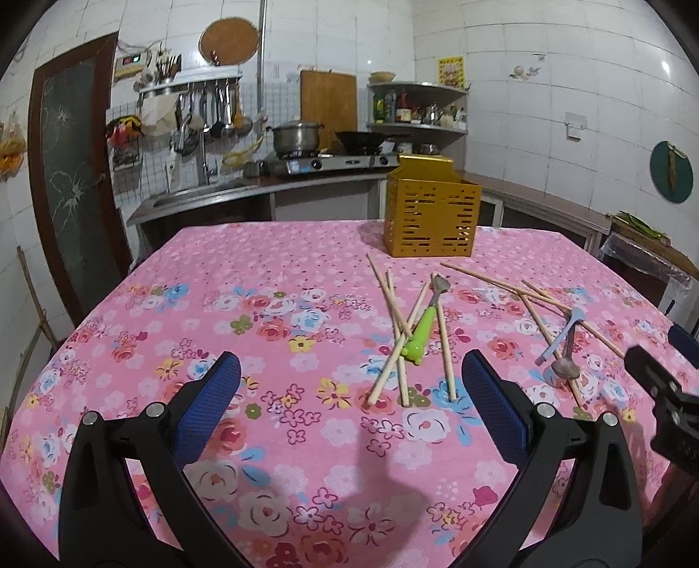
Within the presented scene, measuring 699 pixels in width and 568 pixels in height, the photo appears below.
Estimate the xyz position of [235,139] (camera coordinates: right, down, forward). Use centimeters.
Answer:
(-66.1, -80.6, 131.3)

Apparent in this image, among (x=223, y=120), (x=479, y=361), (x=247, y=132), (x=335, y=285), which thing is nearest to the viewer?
(x=479, y=361)

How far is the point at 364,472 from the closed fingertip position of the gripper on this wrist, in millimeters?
96

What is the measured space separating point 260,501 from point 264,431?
57 mm

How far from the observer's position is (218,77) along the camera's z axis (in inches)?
40.19

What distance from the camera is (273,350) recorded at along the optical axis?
0.248 m

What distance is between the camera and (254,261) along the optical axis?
416 mm

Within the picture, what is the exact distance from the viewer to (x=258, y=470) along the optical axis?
141mm

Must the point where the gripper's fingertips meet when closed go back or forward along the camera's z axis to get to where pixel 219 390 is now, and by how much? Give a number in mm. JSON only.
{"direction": "back", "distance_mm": 43}

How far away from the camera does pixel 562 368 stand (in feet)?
0.633

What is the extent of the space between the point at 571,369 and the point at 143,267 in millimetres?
646

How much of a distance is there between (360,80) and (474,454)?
6.993 ft

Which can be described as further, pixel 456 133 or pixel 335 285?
pixel 456 133

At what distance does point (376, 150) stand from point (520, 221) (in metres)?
0.907

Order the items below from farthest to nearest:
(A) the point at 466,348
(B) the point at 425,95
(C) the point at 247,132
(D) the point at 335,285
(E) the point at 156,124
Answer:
(B) the point at 425,95 > (C) the point at 247,132 > (E) the point at 156,124 > (D) the point at 335,285 > (A) the point at 466,348

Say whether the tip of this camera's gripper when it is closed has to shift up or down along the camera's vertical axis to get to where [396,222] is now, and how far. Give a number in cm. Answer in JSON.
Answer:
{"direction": "up", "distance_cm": 12.4}

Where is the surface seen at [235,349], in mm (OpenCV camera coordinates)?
(-114, 70, 245)

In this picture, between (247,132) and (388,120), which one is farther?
(388,120)

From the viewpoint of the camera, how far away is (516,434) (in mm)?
59

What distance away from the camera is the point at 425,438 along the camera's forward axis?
0.552 feet

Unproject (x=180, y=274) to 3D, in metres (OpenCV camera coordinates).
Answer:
(-0.269, -0.007, 0.368)

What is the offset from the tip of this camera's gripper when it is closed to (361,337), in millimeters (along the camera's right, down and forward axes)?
(12, 25, 137)

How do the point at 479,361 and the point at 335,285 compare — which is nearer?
the point at 479,361

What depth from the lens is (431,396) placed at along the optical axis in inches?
8.03

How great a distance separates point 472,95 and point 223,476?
2225mm

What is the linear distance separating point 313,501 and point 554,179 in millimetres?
1885

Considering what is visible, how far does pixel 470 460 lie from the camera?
0.146 m
